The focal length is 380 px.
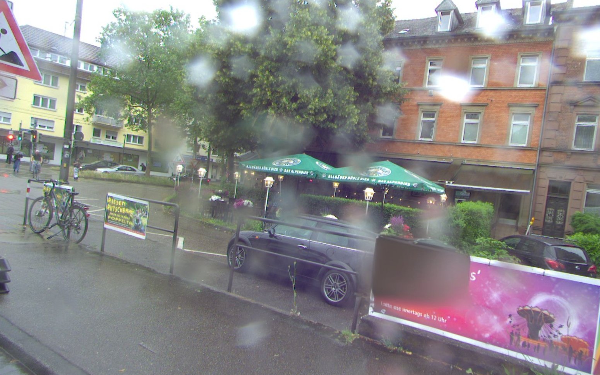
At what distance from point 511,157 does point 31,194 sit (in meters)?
22.8

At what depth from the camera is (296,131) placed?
21.0 meters

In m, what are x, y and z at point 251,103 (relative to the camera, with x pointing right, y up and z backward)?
(-2.50, 4.22, -20.40)

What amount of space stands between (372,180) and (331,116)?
23.5ft

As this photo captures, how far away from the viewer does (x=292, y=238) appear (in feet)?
23.8

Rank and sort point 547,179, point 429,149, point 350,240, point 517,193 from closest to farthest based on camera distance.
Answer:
1. point 350,240
2. point 517,193
3. point 547,179
4. point 429,149

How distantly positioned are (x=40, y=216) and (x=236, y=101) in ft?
44.3

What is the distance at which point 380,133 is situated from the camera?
2683cm

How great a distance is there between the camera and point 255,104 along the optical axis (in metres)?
19.1

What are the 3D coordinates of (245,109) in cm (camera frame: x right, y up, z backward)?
(-269, 381, -1963)

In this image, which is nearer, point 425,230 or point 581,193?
point 425,230

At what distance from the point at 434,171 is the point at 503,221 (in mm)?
5223

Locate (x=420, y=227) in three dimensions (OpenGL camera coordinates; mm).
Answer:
(5806, -1837, -17858)

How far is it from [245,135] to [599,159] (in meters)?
19.3

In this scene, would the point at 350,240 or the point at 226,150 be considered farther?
the point at 226,150

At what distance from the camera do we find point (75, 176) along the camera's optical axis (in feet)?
97.5

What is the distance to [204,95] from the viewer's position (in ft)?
69.5

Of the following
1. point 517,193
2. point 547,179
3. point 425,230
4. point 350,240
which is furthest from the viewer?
point 547,179

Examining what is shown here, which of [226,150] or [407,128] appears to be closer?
[226,150]

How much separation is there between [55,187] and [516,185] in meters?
20.0

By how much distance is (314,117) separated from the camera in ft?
61.3

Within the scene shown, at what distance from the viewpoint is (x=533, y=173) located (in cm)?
2088

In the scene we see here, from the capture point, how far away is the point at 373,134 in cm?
2704
